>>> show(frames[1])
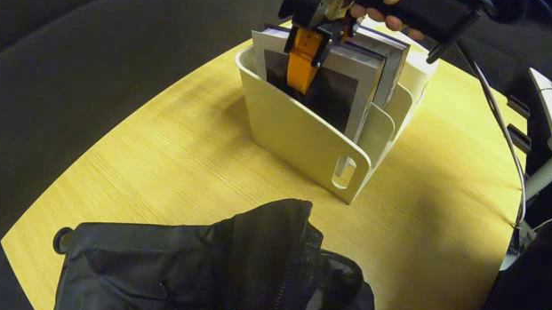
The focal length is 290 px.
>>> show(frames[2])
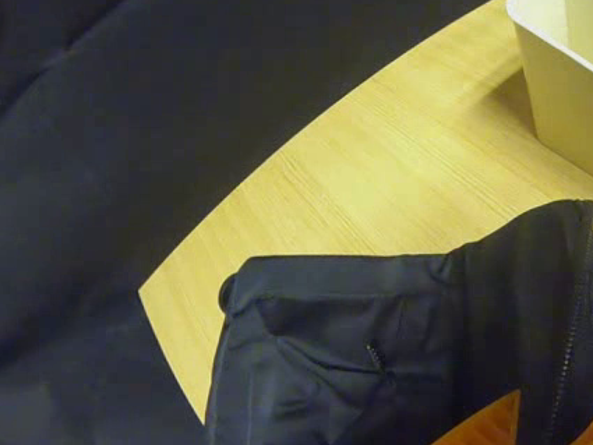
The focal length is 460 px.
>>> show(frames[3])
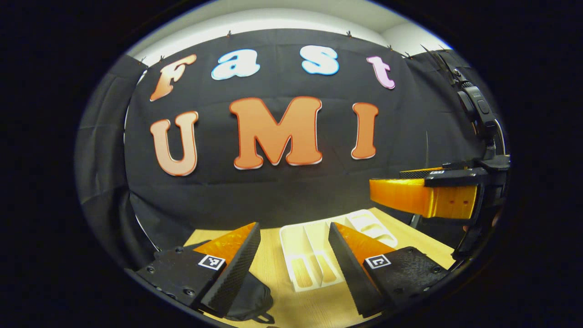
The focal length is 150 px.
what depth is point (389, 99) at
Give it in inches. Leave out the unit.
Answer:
23.7
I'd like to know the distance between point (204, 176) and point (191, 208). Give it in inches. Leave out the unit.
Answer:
9.8
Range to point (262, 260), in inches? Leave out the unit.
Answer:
18.9
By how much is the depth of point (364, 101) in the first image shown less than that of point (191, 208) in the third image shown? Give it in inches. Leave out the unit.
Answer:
11.9
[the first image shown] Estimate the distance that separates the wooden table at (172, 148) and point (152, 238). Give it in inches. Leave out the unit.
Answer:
9.6
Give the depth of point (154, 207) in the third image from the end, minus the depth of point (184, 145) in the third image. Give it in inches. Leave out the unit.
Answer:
-3.8
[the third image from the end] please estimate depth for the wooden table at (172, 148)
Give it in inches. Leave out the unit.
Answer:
20.2
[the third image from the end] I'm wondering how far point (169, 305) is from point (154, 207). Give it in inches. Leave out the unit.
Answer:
8.4
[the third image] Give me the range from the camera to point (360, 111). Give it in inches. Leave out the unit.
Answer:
23.4
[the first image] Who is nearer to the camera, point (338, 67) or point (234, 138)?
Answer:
point (338, 67)
